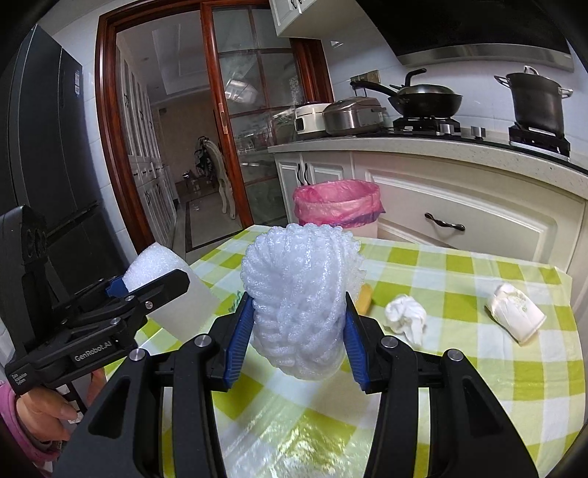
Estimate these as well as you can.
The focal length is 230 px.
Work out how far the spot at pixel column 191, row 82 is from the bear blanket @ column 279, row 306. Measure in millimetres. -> I can't spot any bear blanket.
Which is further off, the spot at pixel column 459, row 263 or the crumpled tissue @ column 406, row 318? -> The spot at pixel column 459, row 263.
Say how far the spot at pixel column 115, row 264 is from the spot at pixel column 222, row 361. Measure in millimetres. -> Around 1540 mm.
